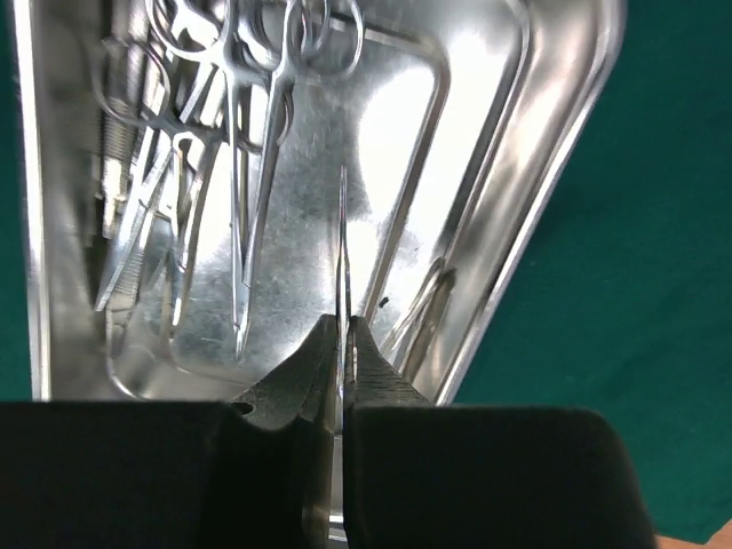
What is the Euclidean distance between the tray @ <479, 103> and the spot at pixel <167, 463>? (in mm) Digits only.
168
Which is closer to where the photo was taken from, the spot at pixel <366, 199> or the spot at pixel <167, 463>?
spot at pixel <167, 463>
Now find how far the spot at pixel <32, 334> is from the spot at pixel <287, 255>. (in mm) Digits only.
97
